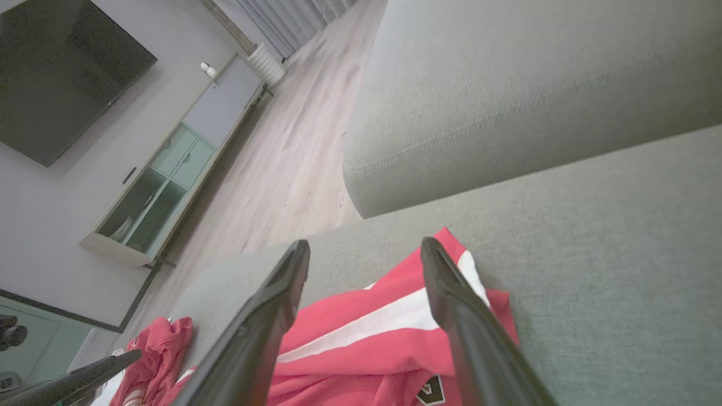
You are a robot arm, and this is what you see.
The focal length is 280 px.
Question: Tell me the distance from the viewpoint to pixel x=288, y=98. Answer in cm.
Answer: 239.7 centimeters.

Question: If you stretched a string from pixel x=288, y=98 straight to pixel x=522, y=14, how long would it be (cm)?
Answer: 234.0 centimeters.

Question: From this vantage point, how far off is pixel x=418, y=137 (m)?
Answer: 0.411 meters.

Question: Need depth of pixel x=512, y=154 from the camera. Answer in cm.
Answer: 35.8 centimeters.

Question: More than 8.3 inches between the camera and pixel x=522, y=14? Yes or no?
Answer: Yes.

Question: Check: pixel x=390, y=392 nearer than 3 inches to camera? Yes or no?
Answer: No.

